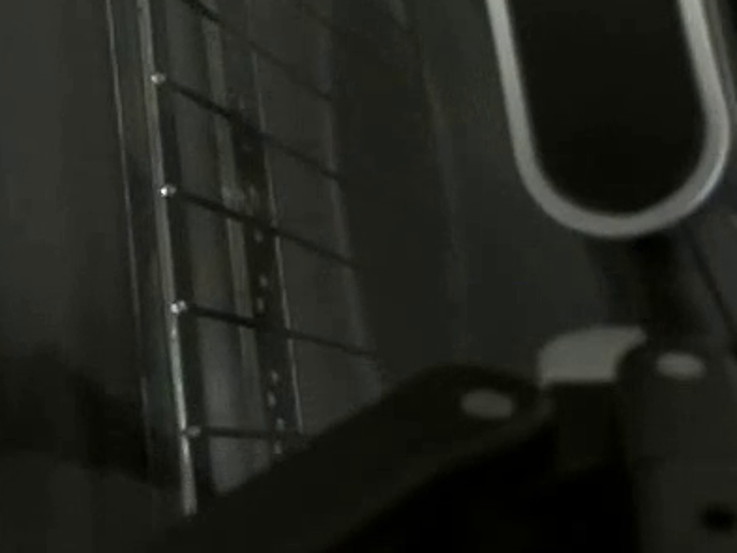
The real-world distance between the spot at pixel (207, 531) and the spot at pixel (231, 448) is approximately 19.4 cm.
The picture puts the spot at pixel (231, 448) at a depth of 29.8 cm.
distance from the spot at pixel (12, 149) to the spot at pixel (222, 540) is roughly 19.5 cm
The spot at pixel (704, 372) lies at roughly 12.6 cm from the camera.
